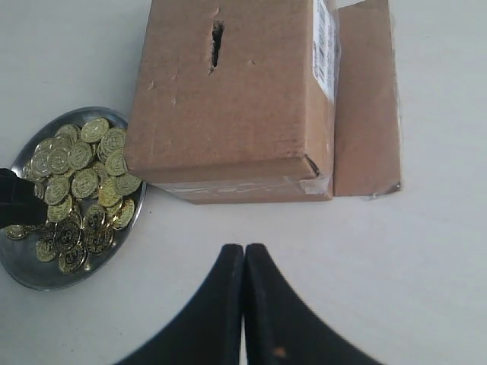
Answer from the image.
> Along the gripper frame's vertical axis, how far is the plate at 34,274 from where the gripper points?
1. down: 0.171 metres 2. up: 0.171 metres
1. down: 0.171 metres
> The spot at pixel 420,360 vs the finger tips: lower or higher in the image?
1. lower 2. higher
1. lower
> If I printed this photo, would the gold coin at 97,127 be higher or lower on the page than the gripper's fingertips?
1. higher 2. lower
1. higher
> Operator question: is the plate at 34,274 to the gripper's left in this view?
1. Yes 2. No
1. Yes
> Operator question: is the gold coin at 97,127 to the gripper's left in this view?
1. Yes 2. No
1. Yes
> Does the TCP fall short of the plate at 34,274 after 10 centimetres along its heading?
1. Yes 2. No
1. Yes
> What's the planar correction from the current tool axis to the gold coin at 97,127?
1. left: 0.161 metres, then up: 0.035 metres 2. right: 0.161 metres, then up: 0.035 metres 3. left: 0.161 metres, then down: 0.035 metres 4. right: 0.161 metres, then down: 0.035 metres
3. left: 0.161 metres, then down: 0.035 metres
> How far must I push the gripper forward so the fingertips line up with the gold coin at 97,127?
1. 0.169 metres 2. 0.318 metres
2. 0.318 metres
